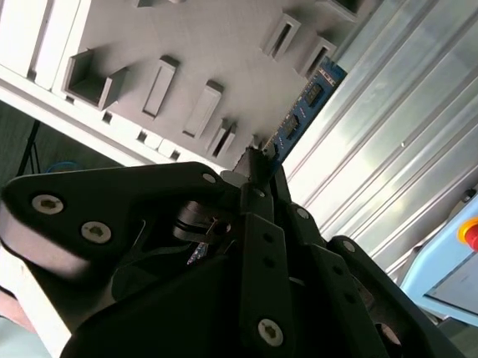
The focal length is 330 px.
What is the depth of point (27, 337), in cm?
166.0
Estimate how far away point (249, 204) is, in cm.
11.4
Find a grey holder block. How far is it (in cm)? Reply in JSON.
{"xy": [98, 91], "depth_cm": 30.6}
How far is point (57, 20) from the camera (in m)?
0.295
